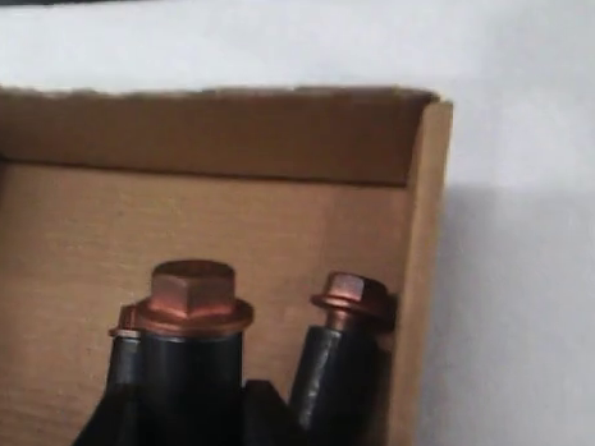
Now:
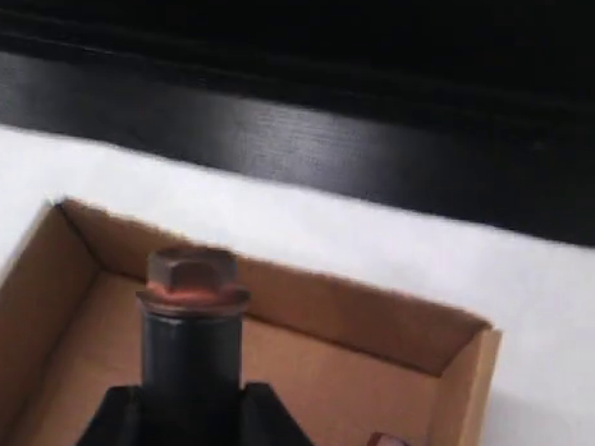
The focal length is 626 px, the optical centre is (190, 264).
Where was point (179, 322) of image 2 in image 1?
moved
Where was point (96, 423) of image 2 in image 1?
on the gripper
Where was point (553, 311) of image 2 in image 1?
[537, 77]
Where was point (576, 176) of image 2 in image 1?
out of view
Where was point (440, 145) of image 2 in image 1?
out of view
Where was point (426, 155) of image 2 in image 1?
out of view
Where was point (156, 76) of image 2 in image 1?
out of view
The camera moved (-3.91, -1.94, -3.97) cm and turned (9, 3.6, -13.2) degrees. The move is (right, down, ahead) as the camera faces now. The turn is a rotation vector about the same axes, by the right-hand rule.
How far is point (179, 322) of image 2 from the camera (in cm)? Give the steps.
Same point in image 1: it moved, so can't triangulate
Depth ≈ 10.4 cm
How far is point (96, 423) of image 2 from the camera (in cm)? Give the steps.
Same point in image 1: it moves with the camera, so can't triangulate
Depth ≈ 10.9 cm
